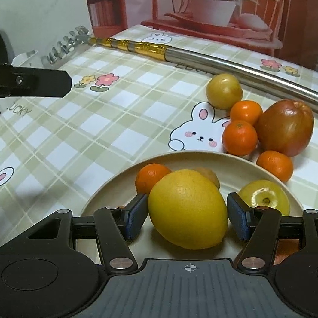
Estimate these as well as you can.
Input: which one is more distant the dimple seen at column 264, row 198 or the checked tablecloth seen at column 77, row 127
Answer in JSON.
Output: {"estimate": "checked tablecloth"}
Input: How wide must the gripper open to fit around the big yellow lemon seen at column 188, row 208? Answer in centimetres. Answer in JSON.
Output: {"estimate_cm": 4.5}
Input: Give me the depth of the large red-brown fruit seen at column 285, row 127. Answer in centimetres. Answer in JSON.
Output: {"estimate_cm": 21.4}
